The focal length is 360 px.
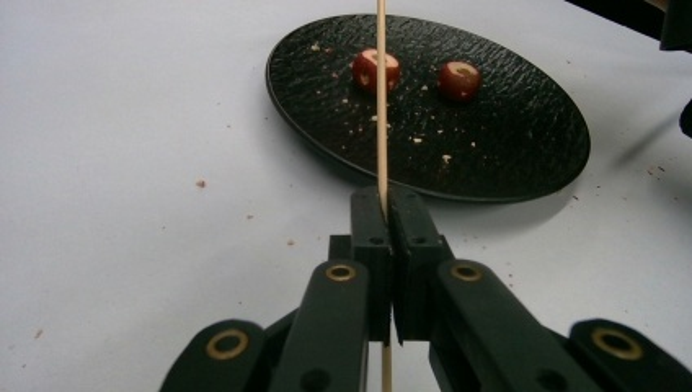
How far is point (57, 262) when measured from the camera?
0.14 meters

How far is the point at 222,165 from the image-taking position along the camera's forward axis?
0.19 metres

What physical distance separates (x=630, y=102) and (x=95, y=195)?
0.40m

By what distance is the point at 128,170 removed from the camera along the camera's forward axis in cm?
17.5

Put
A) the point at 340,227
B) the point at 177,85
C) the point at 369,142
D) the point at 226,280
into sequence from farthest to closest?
the point at 177,85, the point at 369,142, the point at 340,227, the point at 226,280

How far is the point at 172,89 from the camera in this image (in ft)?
0.74

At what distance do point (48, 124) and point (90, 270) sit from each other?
4.03 inches

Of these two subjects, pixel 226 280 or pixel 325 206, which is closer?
pixel 226 280

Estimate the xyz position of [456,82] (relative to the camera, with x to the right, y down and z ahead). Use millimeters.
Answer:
(74, -77, 238)

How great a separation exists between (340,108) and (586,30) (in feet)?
1.23

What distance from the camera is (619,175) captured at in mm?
232

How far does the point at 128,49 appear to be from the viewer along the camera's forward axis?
0.25 meters

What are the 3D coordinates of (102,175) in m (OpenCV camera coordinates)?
(-0.119, -0.010, 0.171)

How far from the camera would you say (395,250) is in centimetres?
8.4

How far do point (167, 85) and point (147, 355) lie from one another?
170mm

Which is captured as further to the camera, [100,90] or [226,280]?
[100,90]

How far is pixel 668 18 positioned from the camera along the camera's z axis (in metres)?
0.18
